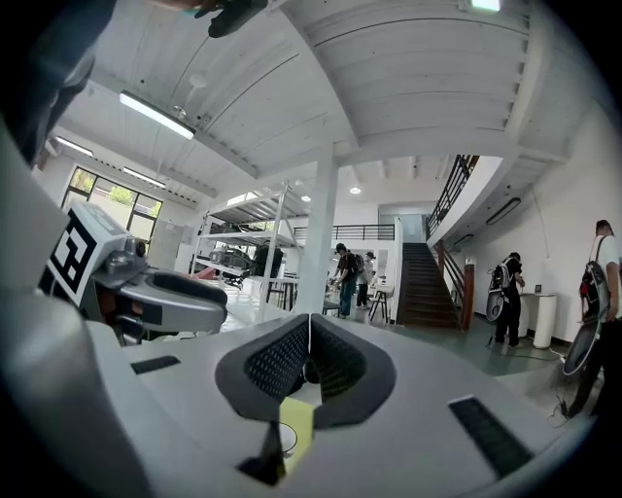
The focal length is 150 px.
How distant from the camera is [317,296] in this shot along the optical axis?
1.448m

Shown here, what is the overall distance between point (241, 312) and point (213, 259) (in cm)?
94.1

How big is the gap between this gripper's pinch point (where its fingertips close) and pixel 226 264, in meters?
1.932

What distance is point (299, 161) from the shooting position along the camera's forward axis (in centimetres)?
200.8

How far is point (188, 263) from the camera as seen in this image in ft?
13.374

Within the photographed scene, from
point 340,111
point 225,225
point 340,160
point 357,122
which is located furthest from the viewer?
point 225,225

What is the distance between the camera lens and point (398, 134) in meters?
1.335

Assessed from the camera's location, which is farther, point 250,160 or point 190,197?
point 190,197

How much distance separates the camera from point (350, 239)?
7.044 metres

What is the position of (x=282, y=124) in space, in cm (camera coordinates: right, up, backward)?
(-38.2, 154.6, -152.1)

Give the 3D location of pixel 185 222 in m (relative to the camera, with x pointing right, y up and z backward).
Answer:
(-4.242, 0.800, -3.954)

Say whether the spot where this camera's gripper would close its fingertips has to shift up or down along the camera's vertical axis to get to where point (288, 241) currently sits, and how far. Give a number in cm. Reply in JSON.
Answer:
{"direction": "up", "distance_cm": 10.5}

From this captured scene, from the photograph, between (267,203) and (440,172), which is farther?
(440,172)

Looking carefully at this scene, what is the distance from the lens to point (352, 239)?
22.936 ft

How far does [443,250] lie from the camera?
364.0 centimetres

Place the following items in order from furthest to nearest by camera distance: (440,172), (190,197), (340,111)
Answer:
(440,172) > (190,197) > (340,111)

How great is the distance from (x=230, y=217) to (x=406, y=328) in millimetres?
3643

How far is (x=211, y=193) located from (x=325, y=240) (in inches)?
143.61

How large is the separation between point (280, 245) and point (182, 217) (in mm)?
4486

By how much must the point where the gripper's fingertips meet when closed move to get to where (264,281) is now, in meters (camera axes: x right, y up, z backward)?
(-0.391, -0.242, -1.066)

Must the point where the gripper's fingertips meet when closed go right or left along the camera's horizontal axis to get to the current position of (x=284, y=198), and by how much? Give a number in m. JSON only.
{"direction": "left", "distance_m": 0.255}

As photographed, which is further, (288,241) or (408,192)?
(408,192)

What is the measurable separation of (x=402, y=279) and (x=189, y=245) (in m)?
6.213

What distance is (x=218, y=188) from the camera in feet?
10.778

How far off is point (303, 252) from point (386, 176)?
6.657 meters

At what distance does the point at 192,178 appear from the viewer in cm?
281.2

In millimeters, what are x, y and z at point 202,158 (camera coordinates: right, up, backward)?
(-2078, 1668, -2142)
